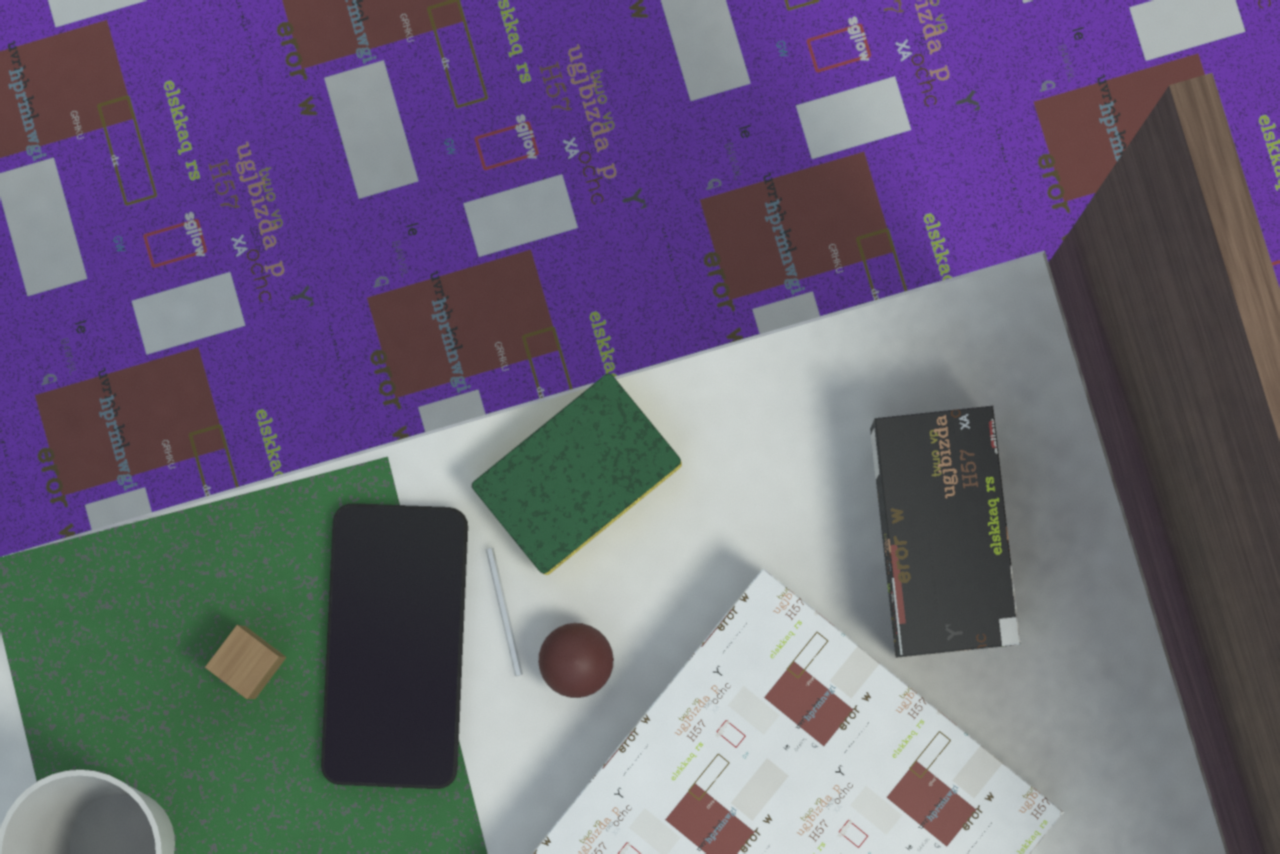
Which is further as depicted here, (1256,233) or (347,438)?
(347,438)

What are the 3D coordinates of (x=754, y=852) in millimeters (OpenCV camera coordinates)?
(63, 235, 1748)

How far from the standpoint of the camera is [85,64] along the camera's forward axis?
2.588 metres

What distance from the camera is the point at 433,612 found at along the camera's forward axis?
1.807 metres

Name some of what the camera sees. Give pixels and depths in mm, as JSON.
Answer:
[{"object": "cube", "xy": [245, 662], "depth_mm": 1787}]

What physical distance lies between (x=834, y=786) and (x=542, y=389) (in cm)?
85.5

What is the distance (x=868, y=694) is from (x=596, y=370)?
32.98 inches

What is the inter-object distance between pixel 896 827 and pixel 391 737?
0.292 meters

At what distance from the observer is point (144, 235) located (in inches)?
101.34

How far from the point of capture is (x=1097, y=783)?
1.795m

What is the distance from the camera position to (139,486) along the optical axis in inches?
100.67

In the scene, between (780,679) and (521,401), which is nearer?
(780,679)

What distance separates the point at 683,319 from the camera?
100.48 inches

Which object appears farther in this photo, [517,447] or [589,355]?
[589,355]

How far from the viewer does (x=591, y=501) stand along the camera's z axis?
5.873 feet

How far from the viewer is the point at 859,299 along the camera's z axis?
254.8 cm

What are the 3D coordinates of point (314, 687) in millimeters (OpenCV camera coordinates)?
(-187, 150, 1815)

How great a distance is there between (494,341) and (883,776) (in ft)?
2.907
